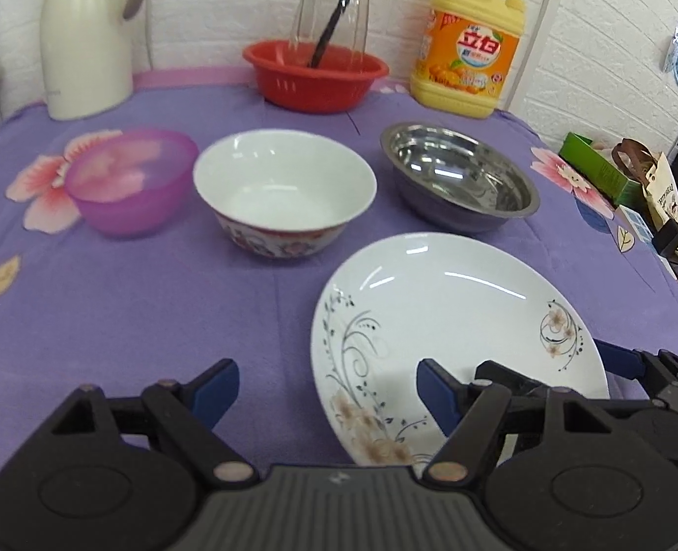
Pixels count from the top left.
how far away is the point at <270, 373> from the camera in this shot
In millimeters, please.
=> Looks like 182 millimeters.
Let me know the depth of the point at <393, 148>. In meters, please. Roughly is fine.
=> Somewhere near 0.30 meters.
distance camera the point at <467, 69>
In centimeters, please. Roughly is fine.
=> 46 centimeters from the camera.
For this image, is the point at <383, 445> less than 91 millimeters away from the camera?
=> no
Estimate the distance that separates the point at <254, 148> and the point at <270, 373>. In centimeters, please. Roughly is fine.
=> Looks like 16 centimeters.
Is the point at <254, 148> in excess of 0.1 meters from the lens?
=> yes
